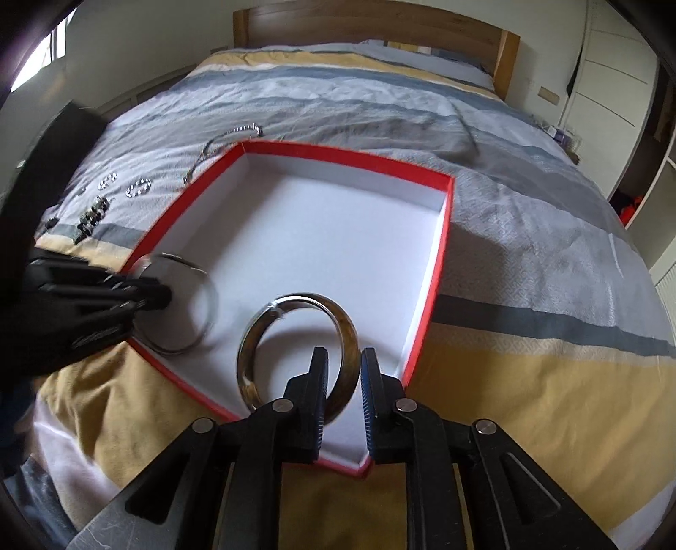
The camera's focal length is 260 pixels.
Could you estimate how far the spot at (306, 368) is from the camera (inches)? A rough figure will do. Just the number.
6

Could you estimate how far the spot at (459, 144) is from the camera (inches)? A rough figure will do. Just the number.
12

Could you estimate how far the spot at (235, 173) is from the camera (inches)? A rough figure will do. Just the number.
9

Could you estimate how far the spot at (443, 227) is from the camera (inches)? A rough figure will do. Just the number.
6

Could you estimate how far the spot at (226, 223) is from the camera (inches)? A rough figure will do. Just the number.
8

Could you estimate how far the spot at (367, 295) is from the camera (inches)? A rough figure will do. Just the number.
7

